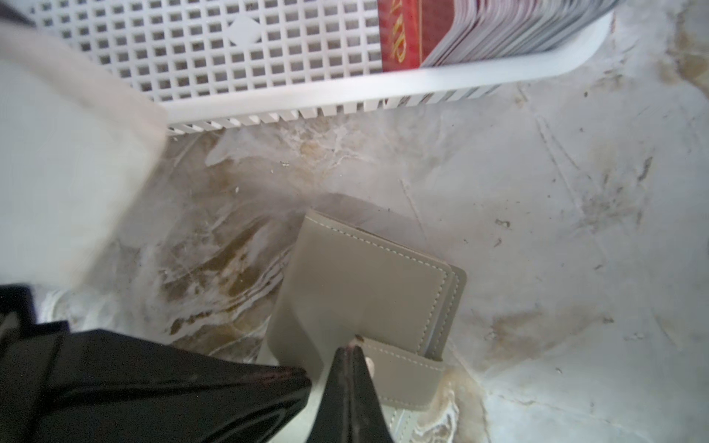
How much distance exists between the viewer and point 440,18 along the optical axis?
0.07 m

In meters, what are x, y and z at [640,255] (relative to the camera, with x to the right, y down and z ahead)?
(0.142, 0.016, 0.121)

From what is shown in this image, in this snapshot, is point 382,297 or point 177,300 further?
point 177,300

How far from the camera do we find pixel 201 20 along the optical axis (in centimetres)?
12.2

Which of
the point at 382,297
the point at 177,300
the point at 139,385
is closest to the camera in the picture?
the point at 139,385

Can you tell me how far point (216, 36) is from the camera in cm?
12.3

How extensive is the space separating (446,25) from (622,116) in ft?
0.38

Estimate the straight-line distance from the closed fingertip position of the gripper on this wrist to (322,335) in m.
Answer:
0.02

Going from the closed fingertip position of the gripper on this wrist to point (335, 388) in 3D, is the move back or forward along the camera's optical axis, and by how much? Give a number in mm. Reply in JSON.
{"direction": "back", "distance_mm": 22}

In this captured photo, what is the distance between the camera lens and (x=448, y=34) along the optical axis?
0.234 feet

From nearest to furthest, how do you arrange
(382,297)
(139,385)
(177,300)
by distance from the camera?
(139,385), (382,297), (177,300)

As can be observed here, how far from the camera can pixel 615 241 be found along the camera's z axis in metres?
0.12

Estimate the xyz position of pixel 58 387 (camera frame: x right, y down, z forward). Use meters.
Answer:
(-0.070, 0.037, 0.060)

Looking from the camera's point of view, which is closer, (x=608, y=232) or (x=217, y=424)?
(x=217, y=424)

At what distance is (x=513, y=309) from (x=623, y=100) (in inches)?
4.24

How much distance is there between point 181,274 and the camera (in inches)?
5.13

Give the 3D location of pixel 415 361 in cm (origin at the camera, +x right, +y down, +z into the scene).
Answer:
(2.9, 5.7, 10.8)

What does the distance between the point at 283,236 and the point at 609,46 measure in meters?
0.18

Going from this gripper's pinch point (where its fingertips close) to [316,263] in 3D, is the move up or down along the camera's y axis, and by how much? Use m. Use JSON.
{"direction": "up", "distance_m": 0.033}

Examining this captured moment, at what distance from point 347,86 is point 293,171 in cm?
5.5

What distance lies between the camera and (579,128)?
0.395ft

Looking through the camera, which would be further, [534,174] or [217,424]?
[534,174]

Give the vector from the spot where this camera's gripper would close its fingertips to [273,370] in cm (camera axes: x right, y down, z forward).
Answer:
(-3.1, 0.6, 0.4)

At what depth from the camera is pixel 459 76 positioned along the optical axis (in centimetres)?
8.2

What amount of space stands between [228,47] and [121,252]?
11.4 cm

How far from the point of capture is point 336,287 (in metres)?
0.11

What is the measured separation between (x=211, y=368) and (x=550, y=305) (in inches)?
5.98
